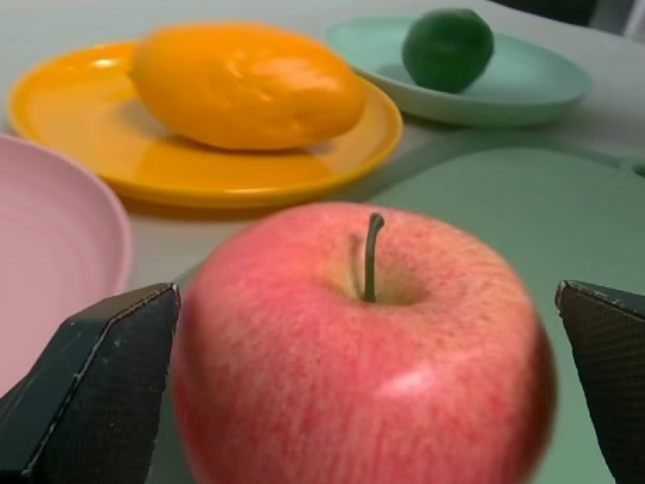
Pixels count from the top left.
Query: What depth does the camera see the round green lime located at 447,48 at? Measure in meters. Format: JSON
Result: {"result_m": 0.353}
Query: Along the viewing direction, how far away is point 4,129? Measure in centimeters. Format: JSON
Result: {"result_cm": 29.9}
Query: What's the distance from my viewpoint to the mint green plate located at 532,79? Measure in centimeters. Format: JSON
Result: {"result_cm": 41.5}
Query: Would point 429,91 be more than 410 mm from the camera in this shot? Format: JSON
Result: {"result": false}
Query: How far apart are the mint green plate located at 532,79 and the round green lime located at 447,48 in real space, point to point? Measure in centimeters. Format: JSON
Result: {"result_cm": 9.9}
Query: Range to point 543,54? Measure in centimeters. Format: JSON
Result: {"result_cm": 42.7}
